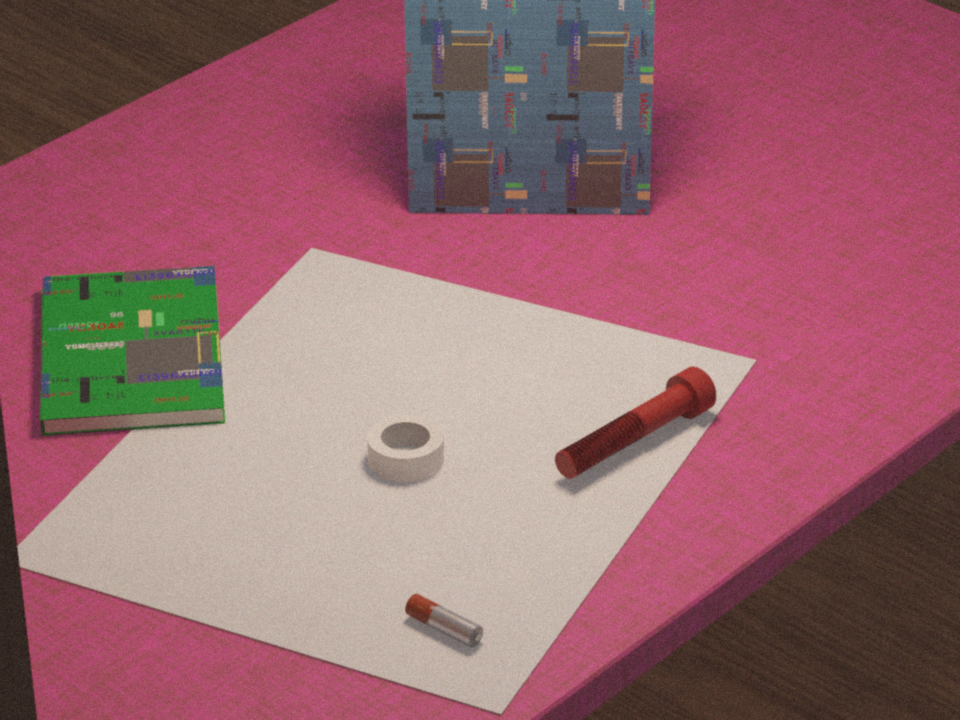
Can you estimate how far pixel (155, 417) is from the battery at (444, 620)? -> 0.29 m
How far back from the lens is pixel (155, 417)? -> 2.03 m
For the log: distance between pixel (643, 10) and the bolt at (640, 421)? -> 0.33 m
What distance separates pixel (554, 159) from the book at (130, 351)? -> 0.35 m
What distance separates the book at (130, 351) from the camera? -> 2.09 m
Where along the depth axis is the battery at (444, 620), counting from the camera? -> 1.85 m
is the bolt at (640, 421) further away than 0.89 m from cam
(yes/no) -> Yes
